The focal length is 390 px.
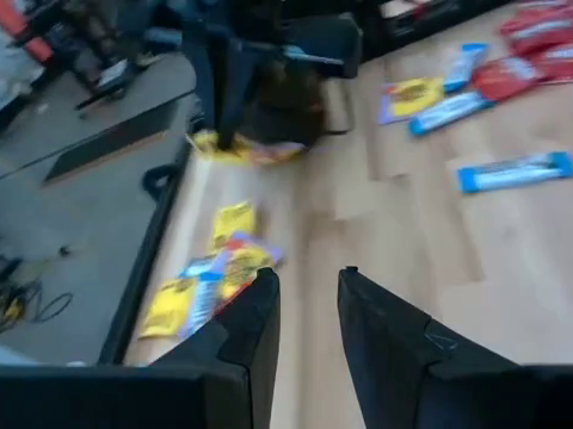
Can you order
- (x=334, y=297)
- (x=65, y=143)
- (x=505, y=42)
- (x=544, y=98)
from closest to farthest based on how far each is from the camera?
(x=334, y=297)
(x=544, y=98)
(x=505, y=42)
(x=65, y=143)

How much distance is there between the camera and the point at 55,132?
416.8 centimetres

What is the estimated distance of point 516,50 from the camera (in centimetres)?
48.8

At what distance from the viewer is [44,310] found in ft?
7.040

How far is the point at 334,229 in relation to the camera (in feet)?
1.456

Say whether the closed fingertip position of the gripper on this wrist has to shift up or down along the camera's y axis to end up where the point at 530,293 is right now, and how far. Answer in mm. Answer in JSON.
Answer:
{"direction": "down", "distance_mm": 43}

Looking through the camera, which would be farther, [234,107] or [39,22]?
[39,22]

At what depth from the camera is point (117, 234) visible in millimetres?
2316

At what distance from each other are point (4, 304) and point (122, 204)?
956 mm

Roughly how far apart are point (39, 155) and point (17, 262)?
1690mm

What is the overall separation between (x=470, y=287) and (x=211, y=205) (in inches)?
14.70

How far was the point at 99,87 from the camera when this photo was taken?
3.980 m

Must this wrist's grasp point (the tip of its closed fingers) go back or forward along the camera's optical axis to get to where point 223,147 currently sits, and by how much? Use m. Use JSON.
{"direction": "forward", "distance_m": 0.196}

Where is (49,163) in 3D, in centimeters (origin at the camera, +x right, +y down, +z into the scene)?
(-229.5, -49.1, 365.3)

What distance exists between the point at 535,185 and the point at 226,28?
31.1 cm

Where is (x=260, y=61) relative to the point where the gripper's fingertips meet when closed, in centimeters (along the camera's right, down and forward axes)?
(-2.5, -12.8, 16.3)

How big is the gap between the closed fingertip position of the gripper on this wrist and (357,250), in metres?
0.311

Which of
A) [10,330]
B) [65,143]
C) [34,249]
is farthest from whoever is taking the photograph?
[65,143]

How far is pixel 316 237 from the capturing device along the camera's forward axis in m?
0.448

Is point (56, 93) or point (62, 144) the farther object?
point (56, 93)

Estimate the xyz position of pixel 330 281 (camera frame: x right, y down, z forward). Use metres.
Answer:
(0.045, 0.070, 0.402)

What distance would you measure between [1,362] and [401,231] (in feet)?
5.530

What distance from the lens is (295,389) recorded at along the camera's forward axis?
0.346 metres

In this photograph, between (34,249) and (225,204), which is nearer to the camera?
(225,204)

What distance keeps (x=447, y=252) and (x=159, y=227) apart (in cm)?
41.1

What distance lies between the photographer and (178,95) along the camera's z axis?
10.728ft

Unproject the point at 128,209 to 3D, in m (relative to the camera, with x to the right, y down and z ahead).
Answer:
(-1.016, -0.034, 2.446)
